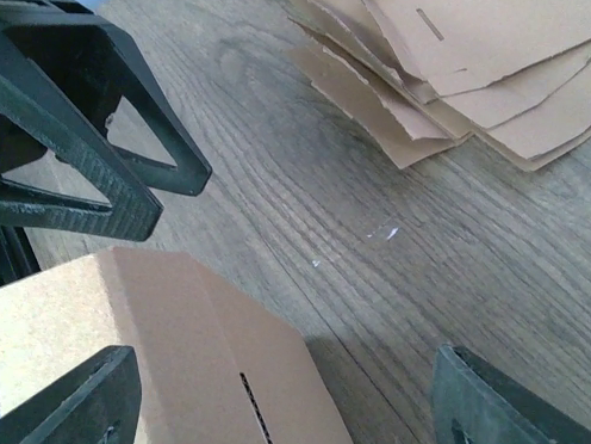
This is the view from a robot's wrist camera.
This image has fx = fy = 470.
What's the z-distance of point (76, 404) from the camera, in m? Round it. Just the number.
0.07
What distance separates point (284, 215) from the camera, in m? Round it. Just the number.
0.39
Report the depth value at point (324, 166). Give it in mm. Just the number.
403
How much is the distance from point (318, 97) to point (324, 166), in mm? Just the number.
78
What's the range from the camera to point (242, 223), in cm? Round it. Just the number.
40
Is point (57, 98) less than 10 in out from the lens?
Yep.
